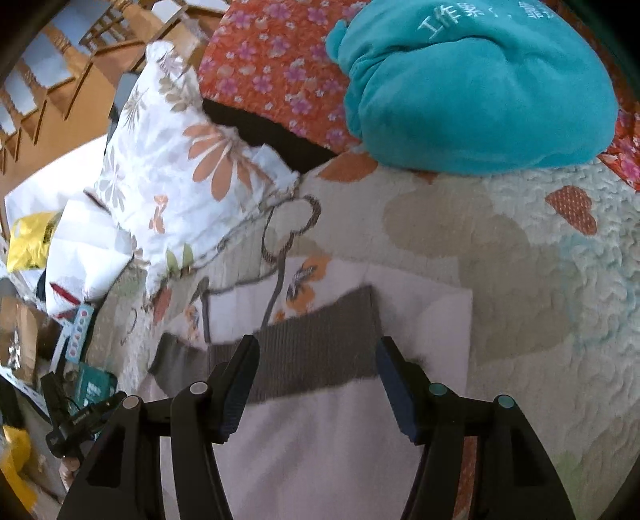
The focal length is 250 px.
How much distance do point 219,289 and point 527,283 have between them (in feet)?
1.204

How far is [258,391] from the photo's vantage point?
0.200 metres

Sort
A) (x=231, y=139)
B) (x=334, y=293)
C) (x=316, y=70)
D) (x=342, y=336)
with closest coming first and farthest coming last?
(x=342, y=336), (x=334, y=293), (x=316, y=70), (x=231, y=139)

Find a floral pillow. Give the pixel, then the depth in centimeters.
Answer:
[180, 168], 32.5 centimeters

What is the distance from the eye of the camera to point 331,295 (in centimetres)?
22.5

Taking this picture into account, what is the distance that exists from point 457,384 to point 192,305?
384mm

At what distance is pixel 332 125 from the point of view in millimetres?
359

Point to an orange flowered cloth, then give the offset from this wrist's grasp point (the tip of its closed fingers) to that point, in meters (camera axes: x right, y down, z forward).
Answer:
(272, 68), offset (-0.068, -0.354, 0.145)

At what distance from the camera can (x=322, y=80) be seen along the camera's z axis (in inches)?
11.50

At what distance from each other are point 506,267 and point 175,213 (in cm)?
45.9

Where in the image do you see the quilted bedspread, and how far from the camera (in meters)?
(520, 280), 0.138 meters

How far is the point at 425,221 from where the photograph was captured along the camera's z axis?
20.9 cm

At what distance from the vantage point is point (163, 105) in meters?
0.264

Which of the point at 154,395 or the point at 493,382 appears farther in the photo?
the point at 154,395

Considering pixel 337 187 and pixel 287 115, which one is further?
pixel 287 115

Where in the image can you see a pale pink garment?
(320, 440)

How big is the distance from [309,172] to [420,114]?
9.76 inches

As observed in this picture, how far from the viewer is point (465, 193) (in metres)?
0.194

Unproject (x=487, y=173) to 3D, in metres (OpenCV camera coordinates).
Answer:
(0.166, -0.099, 0.182)

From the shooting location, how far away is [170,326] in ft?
1.260

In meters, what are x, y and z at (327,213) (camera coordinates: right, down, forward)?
(0.013, -0.074, 0.289)
